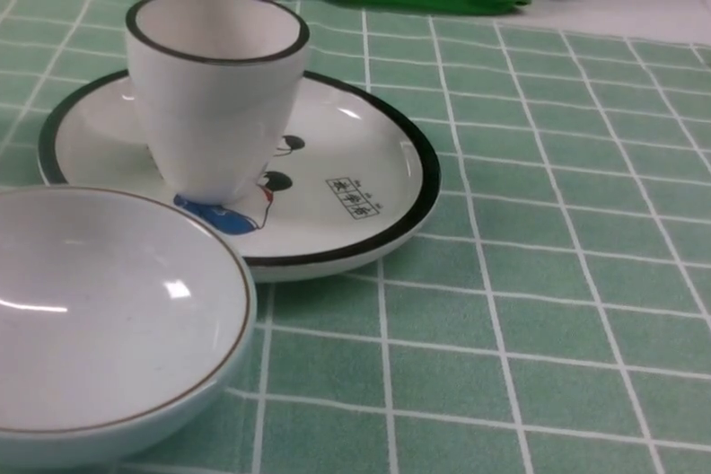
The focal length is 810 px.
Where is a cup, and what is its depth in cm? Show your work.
Position in the image: (222, 32)
Edges: (135, 102), (294, 102)
Apparent size = 294 − 135 = 159 px
Real size ≈ 6.8 cm
Distance from the camera = focal length × real size / apparent size = 810 × 6.8 / 159 = 34.6 cm
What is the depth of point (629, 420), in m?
0.311
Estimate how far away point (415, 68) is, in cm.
52.2
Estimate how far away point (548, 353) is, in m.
0.334
